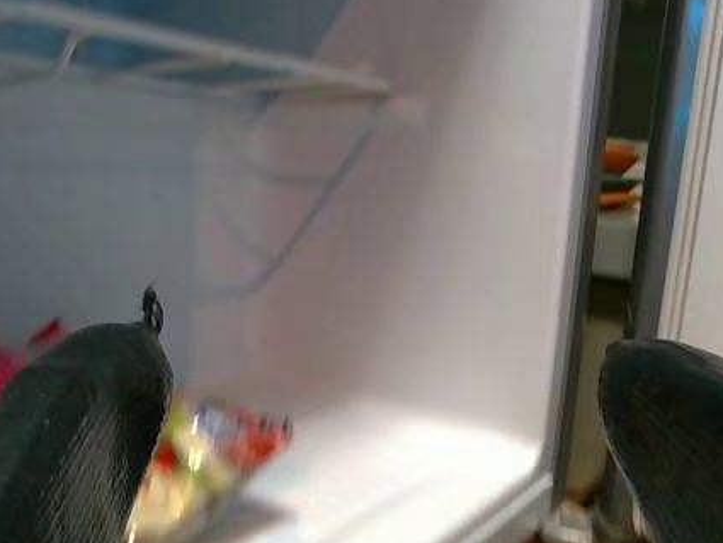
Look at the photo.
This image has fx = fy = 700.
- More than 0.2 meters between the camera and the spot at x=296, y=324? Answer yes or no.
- Yes
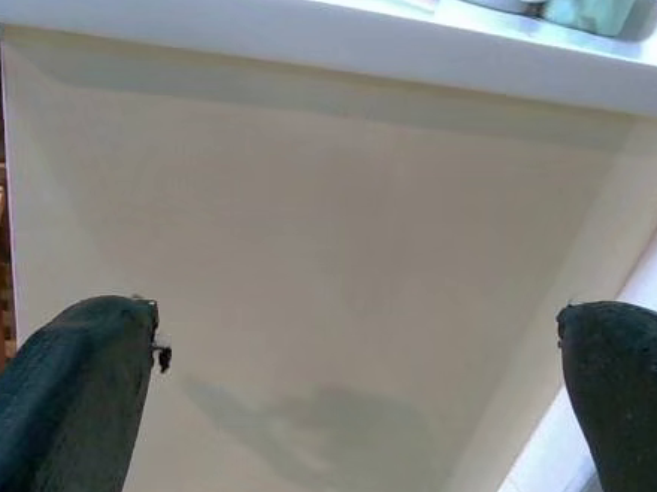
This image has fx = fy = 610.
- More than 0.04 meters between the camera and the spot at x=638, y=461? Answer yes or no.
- Yes
